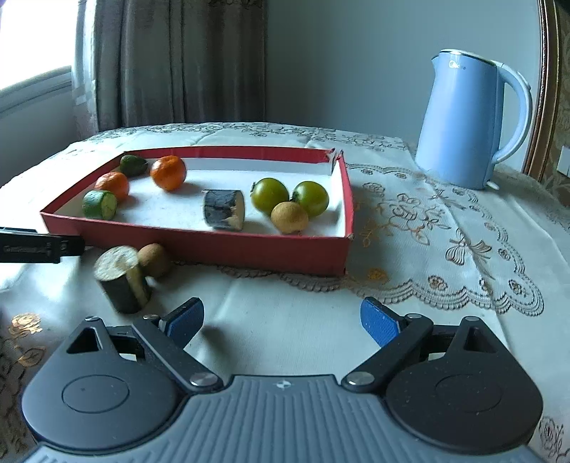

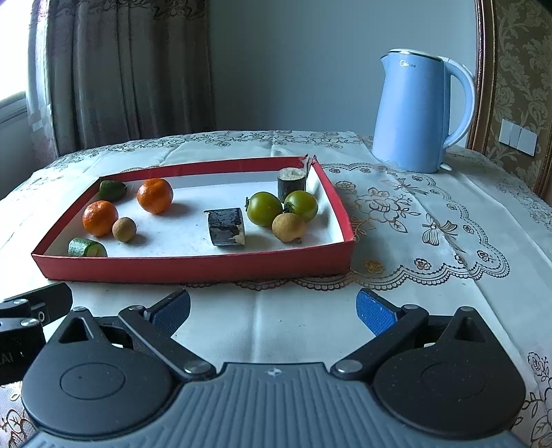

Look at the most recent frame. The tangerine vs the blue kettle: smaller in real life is the tangerine.
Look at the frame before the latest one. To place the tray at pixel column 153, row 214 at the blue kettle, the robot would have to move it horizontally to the right in the image.
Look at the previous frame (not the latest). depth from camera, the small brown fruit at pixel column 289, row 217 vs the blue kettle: closer
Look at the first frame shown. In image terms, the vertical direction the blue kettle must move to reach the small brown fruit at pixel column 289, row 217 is down.
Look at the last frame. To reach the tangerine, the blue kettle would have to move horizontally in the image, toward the left.
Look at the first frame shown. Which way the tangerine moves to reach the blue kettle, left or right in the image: right.
